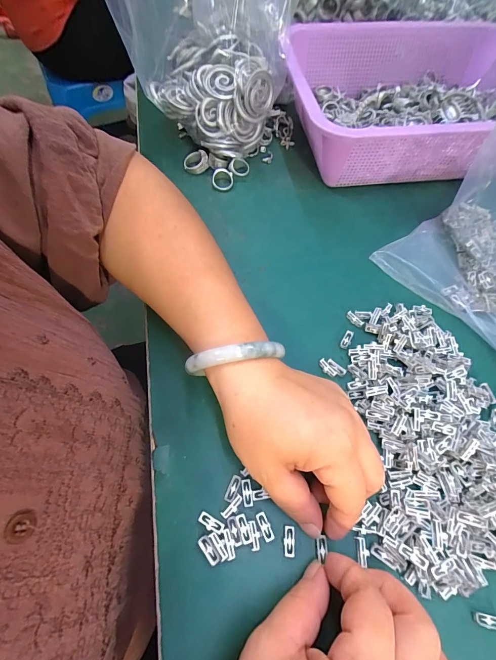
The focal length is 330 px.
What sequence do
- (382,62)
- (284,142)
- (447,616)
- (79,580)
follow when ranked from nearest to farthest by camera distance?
(79,580), (447,616), (284,142), (382,62)

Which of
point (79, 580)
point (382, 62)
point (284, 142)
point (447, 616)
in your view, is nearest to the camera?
point (79, 580)

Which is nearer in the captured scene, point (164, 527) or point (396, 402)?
point (164, 527)

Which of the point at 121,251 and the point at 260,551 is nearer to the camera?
the point at 260,551

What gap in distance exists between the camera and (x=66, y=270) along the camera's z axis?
23.5 centimetres

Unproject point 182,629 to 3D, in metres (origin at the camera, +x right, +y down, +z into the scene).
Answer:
(-0.037, 0.169, 0.185)

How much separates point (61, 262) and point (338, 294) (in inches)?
8.87

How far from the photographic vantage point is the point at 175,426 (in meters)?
0.239

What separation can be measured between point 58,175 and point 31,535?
0.202m

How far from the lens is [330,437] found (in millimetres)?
173

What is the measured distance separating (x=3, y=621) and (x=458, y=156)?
1.600ft

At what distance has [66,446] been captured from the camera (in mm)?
182

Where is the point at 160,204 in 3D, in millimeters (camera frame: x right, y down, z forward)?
(-64, -93, 242)

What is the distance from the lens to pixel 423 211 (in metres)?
0.352

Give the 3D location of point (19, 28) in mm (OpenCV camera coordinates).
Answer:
(-542, -719, 779)

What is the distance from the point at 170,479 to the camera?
22.1 centimetres

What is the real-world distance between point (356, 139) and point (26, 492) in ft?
1.140

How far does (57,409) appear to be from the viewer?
0.604 ft

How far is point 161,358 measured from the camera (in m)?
0.261

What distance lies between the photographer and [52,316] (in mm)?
212

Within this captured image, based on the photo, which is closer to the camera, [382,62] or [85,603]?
[85,603]

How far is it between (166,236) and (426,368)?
22.0 centimetres

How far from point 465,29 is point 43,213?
554mm
